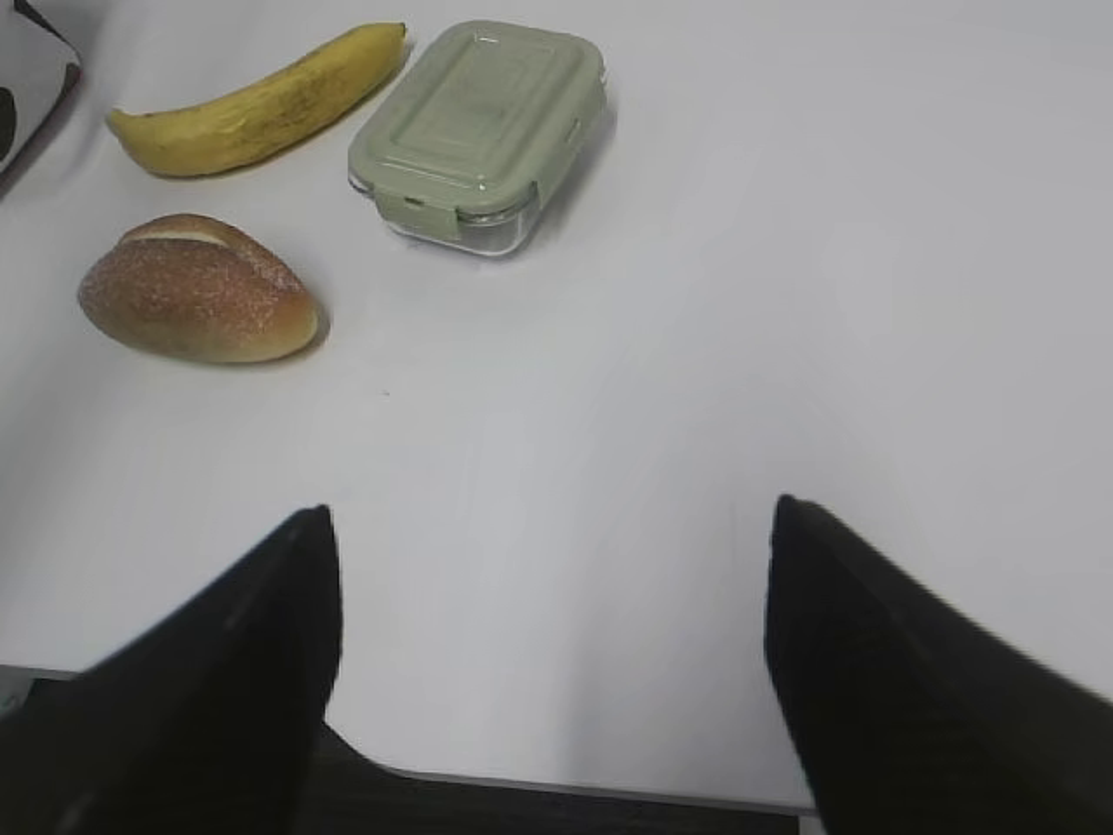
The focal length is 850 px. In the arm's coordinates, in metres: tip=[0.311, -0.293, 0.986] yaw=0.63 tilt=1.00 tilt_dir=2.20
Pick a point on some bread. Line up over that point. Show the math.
Bread: at (195, 287)
Going straight down, the gripper lands at: (540, 795)
Gap right in the picture ~ -0.154 m
Gap up in the picture ~ 0.205 m
Picture right, in the arm's axes = (cos(yaw), sin(yaw)) = (cos(0.63), sin(0.63)) = (0.808, 0.589)
Picture up, in the arm's axes = (-sin(yaw), cos(yaw)) = (-0.589, 0.808)
Move = gap right * picture right + gap up * picture up = -0.154 * (0.808, 0.589) + 0.205 * (-0.589, 0.808) = (-0.245, 0.075) m
Target = tip + move = (0.311, -0.293) + (-0.245, 0.075) = (0.066, -0.218) m
Length of the move = sqrt((-0.245)**2 + 0.075**2) = 0.256 m
Lined up already (within 0.02 m)? 0.256 >= 0.02, so no
